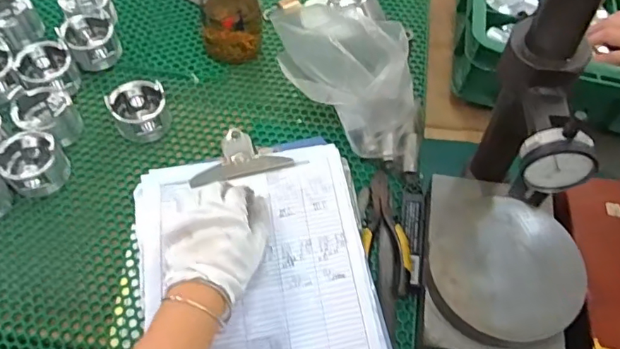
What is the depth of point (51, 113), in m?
0.579
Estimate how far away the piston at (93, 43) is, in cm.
65.7
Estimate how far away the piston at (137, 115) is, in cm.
61.4
